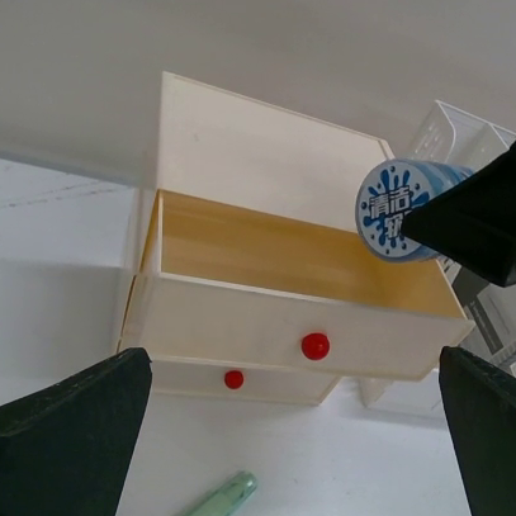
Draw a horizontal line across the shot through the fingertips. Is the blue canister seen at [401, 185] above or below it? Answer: Above
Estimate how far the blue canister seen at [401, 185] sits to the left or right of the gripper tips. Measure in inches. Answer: 2.4 inches right
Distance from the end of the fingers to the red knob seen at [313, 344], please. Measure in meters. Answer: Around 0.179 meters
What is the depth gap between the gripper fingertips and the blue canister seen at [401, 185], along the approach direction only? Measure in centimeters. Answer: Around 16.2 centimeters
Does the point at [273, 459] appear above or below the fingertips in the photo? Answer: Below
